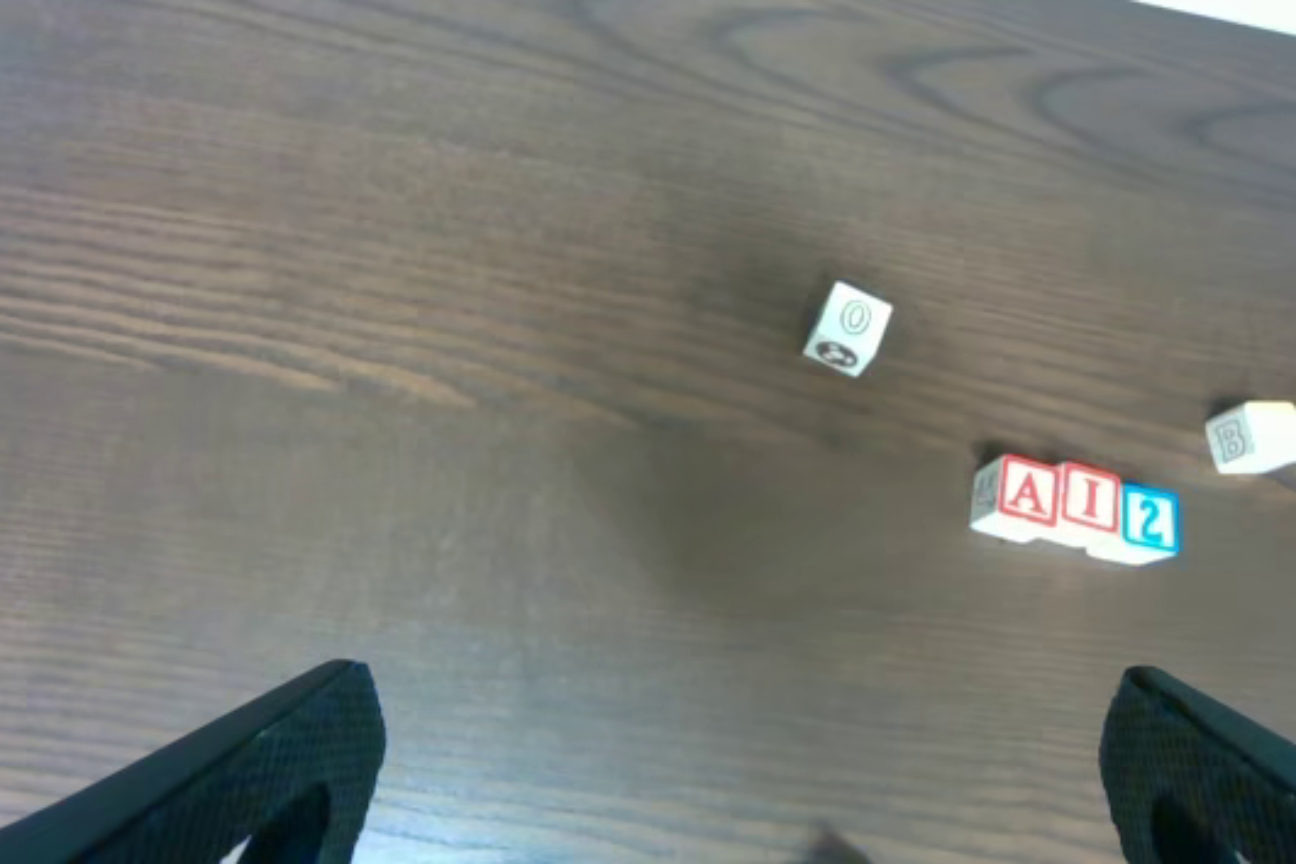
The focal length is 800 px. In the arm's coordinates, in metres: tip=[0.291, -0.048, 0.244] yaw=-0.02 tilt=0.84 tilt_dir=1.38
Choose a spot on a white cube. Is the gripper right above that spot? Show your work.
White cube: pixel (1258, 445)
Where the gripper would land: (615, 724)
Error right in the image ≈ 0.309 m
Error up in the image ≈ 0.135 m
Image right, in the arm's axes = (cos(yaw), sin(yaw)) = (cos(-0.02), sin(-0.02)) = (1.000, -0.020)
Image up, in the arm's axes = (-sin(yaw), cos(yaw)) = (0.020, 1.000)
Move = error right × image right + error up × image up = 0.309 × (1.000, -0.020) + 0.135 × (0.020, 1.000) = (0.312, 0.129) m
Goal = tip + move = (0.291, -0.048) + (0.312, 0.129) = (0.603, 0.081) m
Distance to move = √(0.312² + 0.129²) = 0.338 m
Lined up (within 0.02 m)? 0.338 ≥ 0.02, so no
